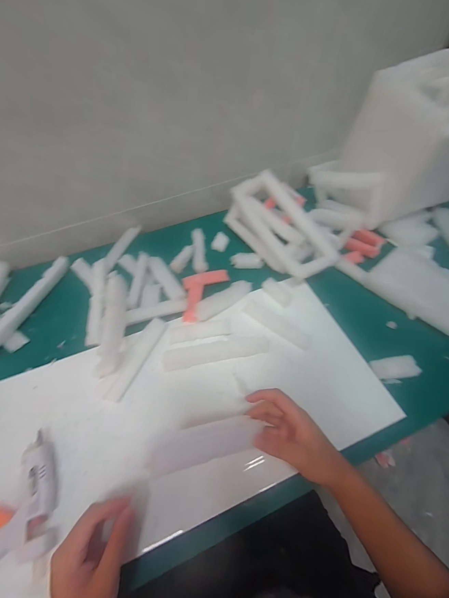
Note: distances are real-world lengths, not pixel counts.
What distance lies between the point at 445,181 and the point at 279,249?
35.2 centimetres

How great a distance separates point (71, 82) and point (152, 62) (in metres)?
0.144

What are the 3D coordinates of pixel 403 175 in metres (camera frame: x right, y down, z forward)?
(0.348, -0.240, 0.500)

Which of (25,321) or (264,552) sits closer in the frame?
(264,552)

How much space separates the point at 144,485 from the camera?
0.349 metres

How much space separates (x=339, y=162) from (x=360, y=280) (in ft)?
0.958

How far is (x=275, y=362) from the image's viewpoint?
44.1 cm

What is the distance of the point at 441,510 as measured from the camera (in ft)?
3.032

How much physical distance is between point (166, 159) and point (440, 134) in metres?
0.522

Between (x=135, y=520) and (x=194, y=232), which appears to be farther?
(x=194, y=232)

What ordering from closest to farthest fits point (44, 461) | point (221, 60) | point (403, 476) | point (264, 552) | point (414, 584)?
point (414, 584), point (44, 461), point (264, 552), point (221, 60), point (403, 476)

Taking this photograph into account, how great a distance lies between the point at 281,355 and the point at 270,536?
0.301m

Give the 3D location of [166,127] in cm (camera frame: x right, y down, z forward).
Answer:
(-12.3, -36.5, 54.6)

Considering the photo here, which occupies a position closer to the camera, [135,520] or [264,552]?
[135,520]

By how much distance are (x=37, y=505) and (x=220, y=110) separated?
0.740 metres

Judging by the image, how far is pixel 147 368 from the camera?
0.435 m

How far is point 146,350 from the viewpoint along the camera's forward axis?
1.465 ft

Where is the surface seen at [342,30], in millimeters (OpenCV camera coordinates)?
(233, -530, 505)

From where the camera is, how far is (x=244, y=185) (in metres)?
0.537

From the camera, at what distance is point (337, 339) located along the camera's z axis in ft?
1.460

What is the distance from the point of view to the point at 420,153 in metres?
0.462

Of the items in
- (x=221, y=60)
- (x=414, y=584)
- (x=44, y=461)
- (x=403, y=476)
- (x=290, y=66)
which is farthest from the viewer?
(x=403, y=476)

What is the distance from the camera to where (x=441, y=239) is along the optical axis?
0.587 m
